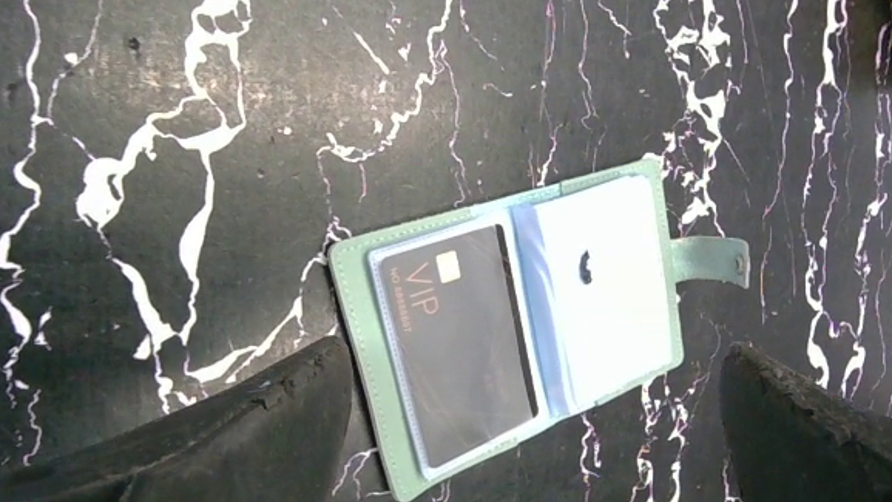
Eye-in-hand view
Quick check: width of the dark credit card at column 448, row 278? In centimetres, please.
5.1 centimetres
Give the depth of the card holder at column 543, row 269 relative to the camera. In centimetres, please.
27.5 centimetres
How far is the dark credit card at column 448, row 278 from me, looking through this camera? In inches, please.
10.0 inches
